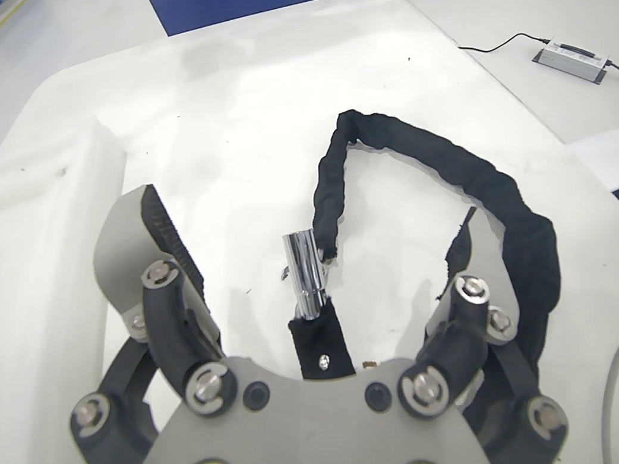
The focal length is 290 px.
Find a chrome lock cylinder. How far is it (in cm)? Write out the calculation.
Pixel: (306, 275)
Edge pixels: (295, 231), (316, 318)
Size in the image = √((316 − 295)² + (318 − 231)²) = 89 px
Actual size ≈ 5.0 cm
Distance from the camera = focal length × actual size ÷ size in the image = 290 × 5.0 ÷ 89 = 16.3 cm
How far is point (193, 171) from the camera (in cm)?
27.1
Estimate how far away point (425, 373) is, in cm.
6.1
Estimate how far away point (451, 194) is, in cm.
21.9
